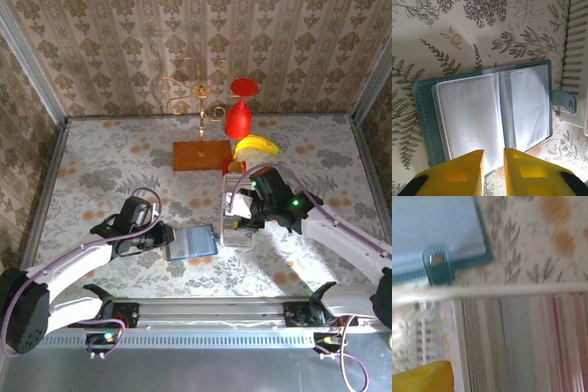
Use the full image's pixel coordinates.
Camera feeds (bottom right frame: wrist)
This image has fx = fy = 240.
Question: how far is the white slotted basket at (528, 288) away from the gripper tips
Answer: 0.107 m

